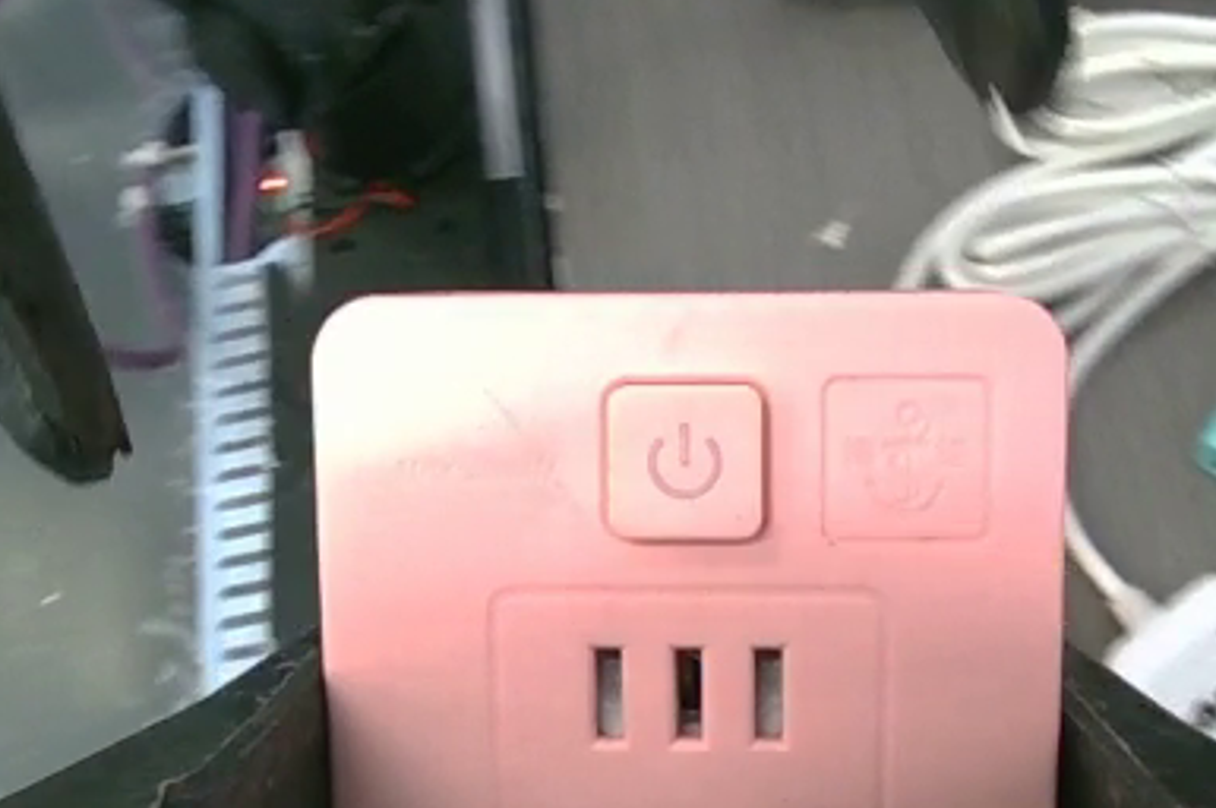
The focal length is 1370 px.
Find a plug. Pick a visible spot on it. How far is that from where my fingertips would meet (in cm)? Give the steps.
Where the fingertips would meet: pixel (702, 632), depth ≈ 14.9 cm
Plug: pixel (690, 560), depth ≈ 10.6 cm
Ahead = object depth − fingertip depth = 10.6 − 14.9 = -4.3 cm
Right of the fingertips ≈ 0.0 cm
Down from the fingertips ≈ -1.0 cm
Distance = √(ahead² + right² + down²) = √((-4.3)² + 0.0² + (-1.0)²) = 4.4 cm
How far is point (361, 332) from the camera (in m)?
0.106
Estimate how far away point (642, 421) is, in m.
0.104
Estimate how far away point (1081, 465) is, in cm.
44.3
